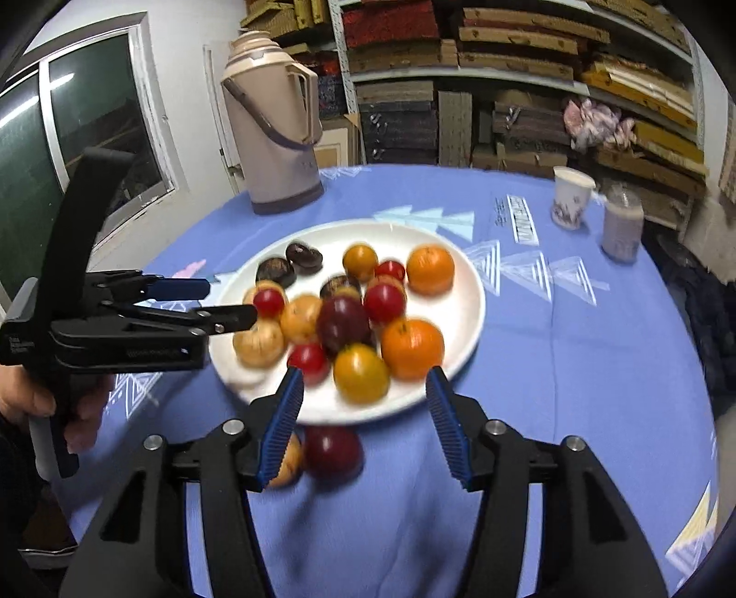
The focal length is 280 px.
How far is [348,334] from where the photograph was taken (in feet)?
0.626

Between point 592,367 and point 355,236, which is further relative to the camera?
point 355,236

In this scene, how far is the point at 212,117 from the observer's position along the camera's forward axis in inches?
45.18

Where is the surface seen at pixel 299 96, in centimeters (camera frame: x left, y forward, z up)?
(12.1, 41.5, 38.6)

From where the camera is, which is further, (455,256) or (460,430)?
(455,256)

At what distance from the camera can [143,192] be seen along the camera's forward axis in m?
1.041

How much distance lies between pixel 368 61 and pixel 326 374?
1431 mm

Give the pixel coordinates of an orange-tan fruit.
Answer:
(288, 458)

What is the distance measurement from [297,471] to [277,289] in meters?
0.149

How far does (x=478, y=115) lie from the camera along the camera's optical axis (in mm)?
1186

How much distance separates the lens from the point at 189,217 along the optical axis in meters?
1.253

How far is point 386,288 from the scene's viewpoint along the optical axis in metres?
0.209

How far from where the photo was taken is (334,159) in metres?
1.315

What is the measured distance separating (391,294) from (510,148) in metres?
1.266

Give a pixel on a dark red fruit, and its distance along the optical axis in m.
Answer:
(334,451), 0.148 m

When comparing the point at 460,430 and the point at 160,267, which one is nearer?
the point at 460,430

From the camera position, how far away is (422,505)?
14.0 centimetres

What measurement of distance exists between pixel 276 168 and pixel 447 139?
1.061 metres

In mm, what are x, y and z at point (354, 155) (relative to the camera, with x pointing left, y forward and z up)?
(50, 1320, 759)

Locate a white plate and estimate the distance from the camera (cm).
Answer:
[465, 295], 24.6 cm
